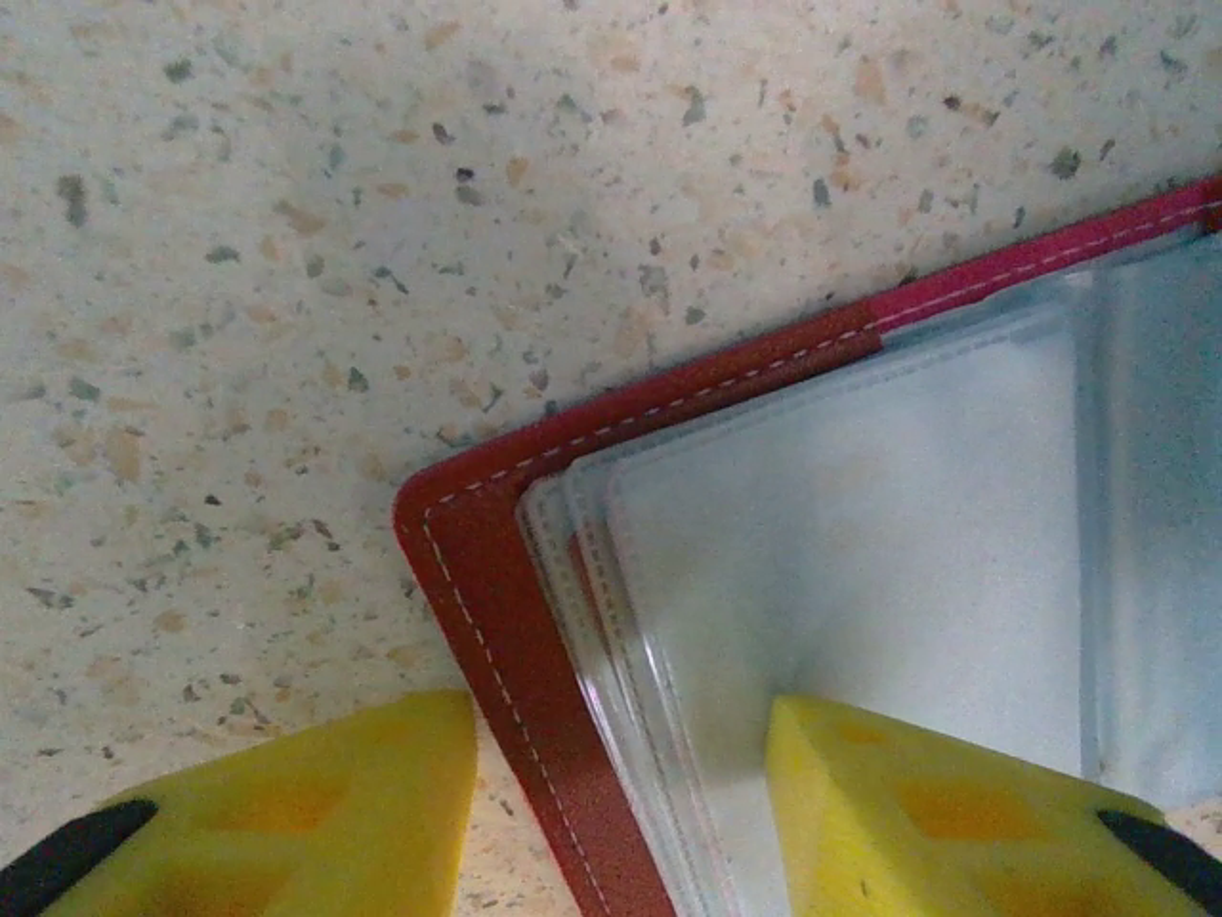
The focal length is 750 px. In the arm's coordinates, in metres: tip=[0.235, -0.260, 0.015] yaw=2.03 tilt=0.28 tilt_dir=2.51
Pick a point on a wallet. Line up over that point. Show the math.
Wallet: pixel (927, 505)
Going straight down, the gripper lands at: (621, 730)
Gap right in the image ≈ 0.037 m
Gap up in the image ≈ 0.028 m
Image right, in the arm's axes = (cos(yaw), sin(yaw)) = (cos(2.03), sin(2.03)) = (-0.443, 0.896)
Image up, in the arm's axes = (-sin(yaw), cos(yaw)) = (-0.896, -0.443)
Move = gap right × image right + gap up × image up = 0.037 × (-0.443, 0.896) + 0.028 × (-0.896, -0.443) = (-0.041, 0.021) m
New position = tip + move = (0.235, -0.260) + (-0.041, 0.021) = (0.194, -0.239) m
Length of the move = √((-0.041)² + 0.021²) = 0.046 m
Already lined up (within 0.02 m)? 0.046 ≥ 0.02, so no
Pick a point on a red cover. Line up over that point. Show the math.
Red cover: pixel (455, 524)
Going straight down, the gripper lands at: (621, 730)
Gap right in the image ≈ -0.018 m
Gap up in the image ≈ 0.029 m
Image right, in the arm's axes = (cos(yaw), sin(yaw)) = (cos(2.03), sin(2.03)) = (-0.443, 0.896)
Image up, in the arm's axes = (-sin(yaw), cos(yaw)) = (-0.896, -0.443)
Move = gap right × image right + gap up × image up = -0.018 × (-0.443, 0.896) + 0.029 × (-0.896, -0.443) = (-0.018, -0.029) m
New position = tip + move = (0.235, -0.260) + (-0.018, -0.029) = (0.217, -0.289) m
Length of the move = √((-0.018)² + (-0.029)²) = 0.034 m
Already lined up (within 0.02 m)? 0.034 ≥ 0.02, so no
